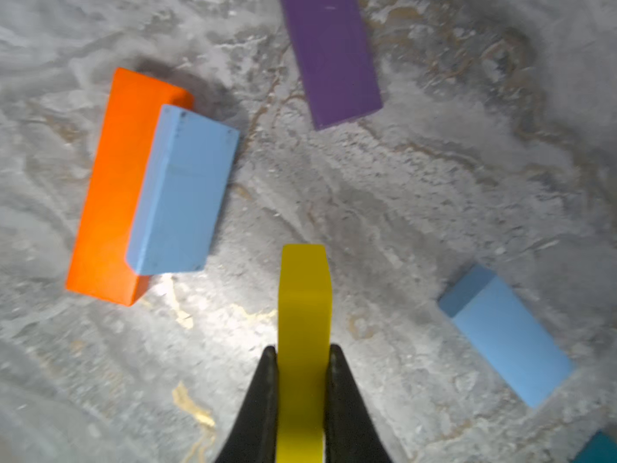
hand move to the purple block at (329, 41) - right by 0.008 m, up by 0.088 m and forward by 0.071 m
gripper line to the light blue block at (183, 194), vertical (wrist cam) - up by 0.037 m
gripper lateral delta to the teal block at (604, 449) - right by 0.156 m
jaw alignment to the orange block at (112, 194) - left by 0.080 m and up by 0.036 m
side shift to align with the light blue block at (183, 194) - left by 0.049 m
